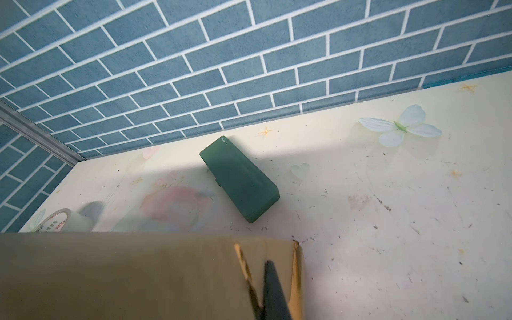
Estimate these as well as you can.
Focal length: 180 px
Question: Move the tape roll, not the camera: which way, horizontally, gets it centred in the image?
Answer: Right

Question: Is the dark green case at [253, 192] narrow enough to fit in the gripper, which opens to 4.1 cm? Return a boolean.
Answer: False

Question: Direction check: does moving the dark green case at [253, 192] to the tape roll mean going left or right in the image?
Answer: Left

